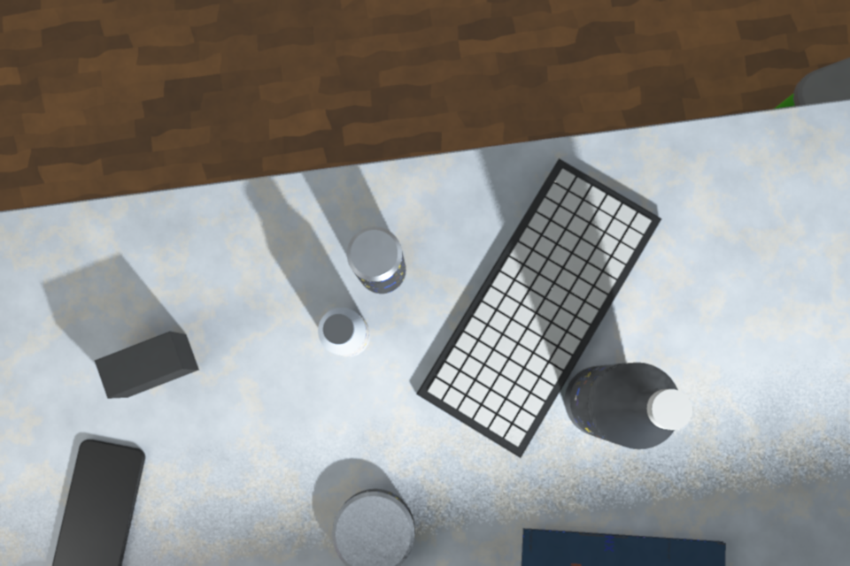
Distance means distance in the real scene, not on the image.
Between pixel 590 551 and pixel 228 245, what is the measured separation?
508mm

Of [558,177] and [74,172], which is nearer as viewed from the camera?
[558,177]

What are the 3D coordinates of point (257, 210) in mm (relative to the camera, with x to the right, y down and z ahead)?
(-185, -81, 1010)

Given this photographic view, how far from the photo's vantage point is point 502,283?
0.981m

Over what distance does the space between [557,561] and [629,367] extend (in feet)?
0.901

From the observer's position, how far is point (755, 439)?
3.206ft

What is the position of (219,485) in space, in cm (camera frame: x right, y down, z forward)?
(-22.0, 21.7, 97.8)

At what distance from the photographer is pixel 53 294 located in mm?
1002

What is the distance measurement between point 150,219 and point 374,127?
990 mm

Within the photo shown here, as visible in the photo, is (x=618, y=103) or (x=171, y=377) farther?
(x=618, y=103)

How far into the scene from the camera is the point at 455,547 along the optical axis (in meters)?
0.968

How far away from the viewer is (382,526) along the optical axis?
937mm

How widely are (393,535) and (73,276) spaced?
0.448 meters

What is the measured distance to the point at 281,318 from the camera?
3.269ft

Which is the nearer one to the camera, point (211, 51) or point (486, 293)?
point (486, 293)

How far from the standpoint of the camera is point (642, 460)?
3.202ft

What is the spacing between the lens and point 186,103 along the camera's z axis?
1953mm
